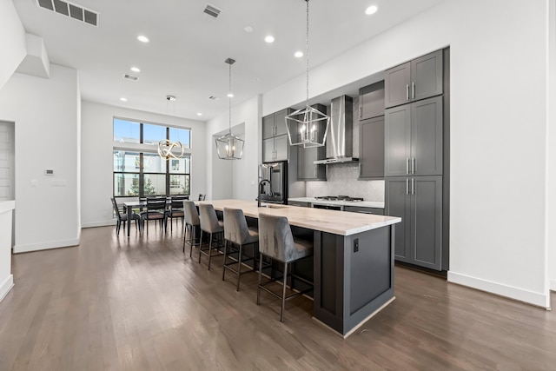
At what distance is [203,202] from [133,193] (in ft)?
16.5

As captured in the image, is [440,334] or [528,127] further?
[528,127]

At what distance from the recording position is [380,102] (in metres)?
3.85

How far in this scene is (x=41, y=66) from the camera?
12.9 feet

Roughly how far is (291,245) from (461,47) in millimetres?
3042

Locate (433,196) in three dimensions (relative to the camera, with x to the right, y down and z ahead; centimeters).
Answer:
(197, 14, 304)

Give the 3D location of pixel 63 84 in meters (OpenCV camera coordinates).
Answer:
(-4.04, -1.90, 4.52)

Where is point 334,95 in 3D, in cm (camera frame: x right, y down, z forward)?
(110, -175, 463)

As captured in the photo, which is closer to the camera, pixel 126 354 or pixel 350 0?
pixel 126 354

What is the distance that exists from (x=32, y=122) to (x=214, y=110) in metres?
4.12

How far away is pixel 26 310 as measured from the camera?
88.1 inches

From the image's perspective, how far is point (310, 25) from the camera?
3393 millimetres

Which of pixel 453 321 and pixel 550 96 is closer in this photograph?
pixel 453 321

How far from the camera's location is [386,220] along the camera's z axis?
224 cm

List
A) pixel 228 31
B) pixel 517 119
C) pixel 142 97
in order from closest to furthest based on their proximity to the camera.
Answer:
1. pixel 517 119
2. pixel 228 31
3. pixel 142 97

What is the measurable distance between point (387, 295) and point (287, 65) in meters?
4.18

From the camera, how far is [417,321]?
6.80 feet

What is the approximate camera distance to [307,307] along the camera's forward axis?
2.31 m

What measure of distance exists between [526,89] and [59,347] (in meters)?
4.65

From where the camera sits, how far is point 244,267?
344 cm

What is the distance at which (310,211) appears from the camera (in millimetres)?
3014

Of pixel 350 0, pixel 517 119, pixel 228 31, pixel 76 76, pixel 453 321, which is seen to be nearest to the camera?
pixel 453 321

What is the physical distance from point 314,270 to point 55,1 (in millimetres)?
4343
